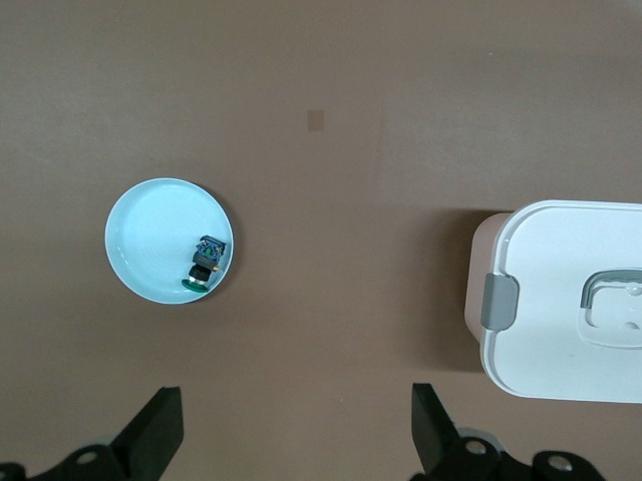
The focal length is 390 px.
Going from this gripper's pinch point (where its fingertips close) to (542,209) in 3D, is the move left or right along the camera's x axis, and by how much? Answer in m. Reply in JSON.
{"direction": "right", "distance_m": 0.256}

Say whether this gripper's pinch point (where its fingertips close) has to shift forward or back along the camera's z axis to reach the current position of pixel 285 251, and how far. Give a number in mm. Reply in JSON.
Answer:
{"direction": "forward", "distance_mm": 419}

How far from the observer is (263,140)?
1.839 ft

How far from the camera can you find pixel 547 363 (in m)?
0.452

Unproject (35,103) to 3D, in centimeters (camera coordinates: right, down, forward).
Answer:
(-41.2, -20.1, 55.0)

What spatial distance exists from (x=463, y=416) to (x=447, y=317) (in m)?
0.171

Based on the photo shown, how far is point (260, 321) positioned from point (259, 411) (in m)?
0.151

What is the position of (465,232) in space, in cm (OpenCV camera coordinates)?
(21.3, -1.8, 58.3)

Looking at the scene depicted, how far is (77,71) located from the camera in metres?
0.544

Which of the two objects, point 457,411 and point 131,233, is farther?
point 457,411

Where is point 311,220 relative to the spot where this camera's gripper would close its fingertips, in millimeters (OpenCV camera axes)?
(-8, -98, 413)

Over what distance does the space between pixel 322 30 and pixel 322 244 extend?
30.2cm

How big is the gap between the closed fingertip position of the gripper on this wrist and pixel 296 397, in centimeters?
48.8

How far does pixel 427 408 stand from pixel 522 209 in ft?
1.236

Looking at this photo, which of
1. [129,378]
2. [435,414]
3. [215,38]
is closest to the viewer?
[435,414]

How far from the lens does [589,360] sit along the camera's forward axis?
45.3 cm

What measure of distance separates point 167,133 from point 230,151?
0.094m

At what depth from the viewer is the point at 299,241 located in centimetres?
58.2

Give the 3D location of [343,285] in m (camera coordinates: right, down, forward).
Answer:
(0.029, 0.061, 0.592)

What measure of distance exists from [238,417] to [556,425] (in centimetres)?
51.7

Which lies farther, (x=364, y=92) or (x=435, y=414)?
(x=364, y=92)

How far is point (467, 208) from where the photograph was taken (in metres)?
0.579

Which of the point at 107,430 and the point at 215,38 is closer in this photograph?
the point at 215,38

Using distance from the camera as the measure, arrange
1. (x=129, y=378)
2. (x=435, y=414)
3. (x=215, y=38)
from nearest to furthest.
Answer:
(x=435, y=414)
(x=215, y=38)
(x=129, y=378)

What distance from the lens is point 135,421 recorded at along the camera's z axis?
12.2cm

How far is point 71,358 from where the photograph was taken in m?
0.602

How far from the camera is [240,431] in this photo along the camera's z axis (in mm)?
623
